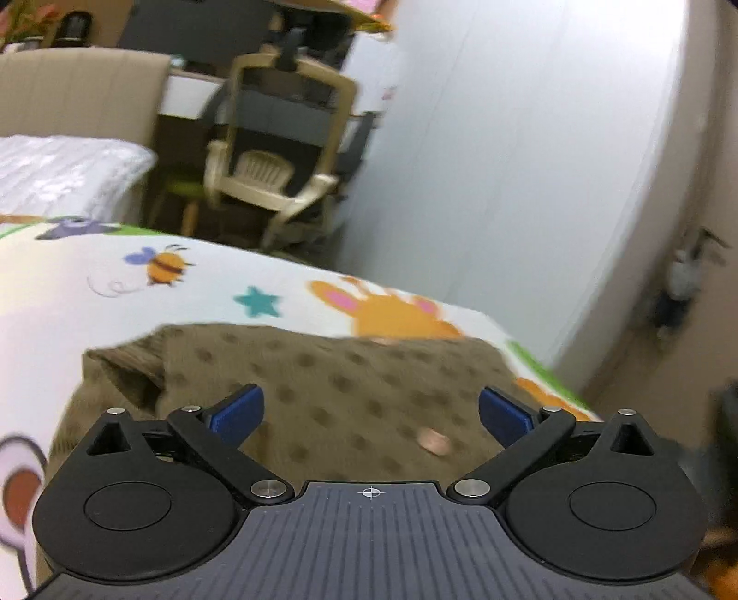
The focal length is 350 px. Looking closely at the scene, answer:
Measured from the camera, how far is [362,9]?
1.261 meters

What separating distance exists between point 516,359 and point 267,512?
424 millimetres

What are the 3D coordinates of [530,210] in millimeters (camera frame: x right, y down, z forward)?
(413, -249, 800)

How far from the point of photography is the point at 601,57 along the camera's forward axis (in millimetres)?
560

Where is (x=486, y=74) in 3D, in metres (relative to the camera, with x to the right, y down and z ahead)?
(0.375, -0.749, 0.888)

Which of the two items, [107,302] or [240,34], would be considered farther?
[240,34]

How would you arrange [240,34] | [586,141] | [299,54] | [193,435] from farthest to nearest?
[240,34] > [299,54] > [586,141] > [193,435]

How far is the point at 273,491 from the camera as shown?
0.062 m

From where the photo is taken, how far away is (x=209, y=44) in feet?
3.413

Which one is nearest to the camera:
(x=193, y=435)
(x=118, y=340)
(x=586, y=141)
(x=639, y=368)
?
(x=193, y=435)

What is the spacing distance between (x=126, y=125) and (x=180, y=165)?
1.501 feet

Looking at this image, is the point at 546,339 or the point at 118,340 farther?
the point at 546,339

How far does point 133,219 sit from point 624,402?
1.881m

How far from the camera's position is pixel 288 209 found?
104.7 cm

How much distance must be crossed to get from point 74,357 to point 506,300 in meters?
0.894

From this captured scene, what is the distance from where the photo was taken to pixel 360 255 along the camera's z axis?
4.788ft

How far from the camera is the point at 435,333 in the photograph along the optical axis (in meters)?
0.399

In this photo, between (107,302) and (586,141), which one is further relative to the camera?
(586,141)

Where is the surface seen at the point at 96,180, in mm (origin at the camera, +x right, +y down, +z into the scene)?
(-526, -245, 479)

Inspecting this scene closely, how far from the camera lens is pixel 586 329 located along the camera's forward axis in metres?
0.737

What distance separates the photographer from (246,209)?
108.3 cm

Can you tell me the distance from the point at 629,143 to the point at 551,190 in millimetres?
248

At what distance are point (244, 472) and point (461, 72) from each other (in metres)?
1.291
